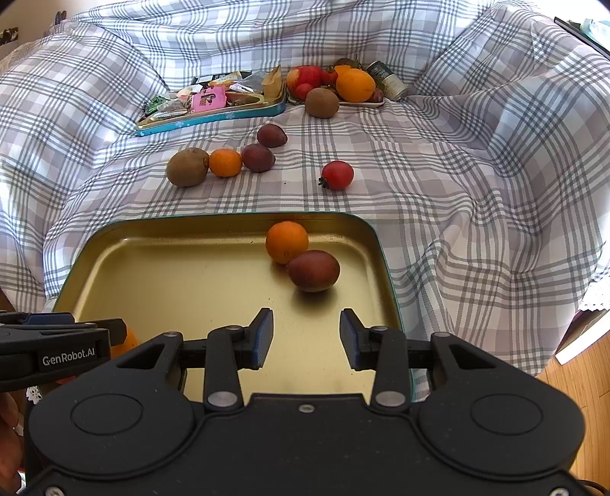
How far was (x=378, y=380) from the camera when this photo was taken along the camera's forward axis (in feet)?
0.210

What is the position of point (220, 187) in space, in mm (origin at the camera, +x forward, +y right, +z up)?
(331, -107, 76)

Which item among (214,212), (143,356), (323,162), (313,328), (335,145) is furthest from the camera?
(335,145)

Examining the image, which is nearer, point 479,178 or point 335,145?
point 479,178

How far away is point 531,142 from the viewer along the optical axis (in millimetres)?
262

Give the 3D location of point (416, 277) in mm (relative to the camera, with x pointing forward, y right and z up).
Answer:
(235, 95, -23)

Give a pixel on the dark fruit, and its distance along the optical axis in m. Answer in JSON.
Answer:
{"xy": [313, 270], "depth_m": 0.226}

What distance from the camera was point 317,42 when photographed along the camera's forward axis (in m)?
0.511

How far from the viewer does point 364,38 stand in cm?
48.1

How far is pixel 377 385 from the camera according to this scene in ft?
0.205

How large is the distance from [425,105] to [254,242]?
1.449 ft

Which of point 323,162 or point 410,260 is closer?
point 410,260

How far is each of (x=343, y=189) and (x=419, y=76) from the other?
422mm

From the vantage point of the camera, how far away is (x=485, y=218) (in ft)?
0.935

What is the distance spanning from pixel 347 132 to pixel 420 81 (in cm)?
25.6

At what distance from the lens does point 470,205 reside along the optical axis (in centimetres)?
28.0

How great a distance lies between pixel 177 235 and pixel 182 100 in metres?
0.352

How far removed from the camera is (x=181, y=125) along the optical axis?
1.470 ft
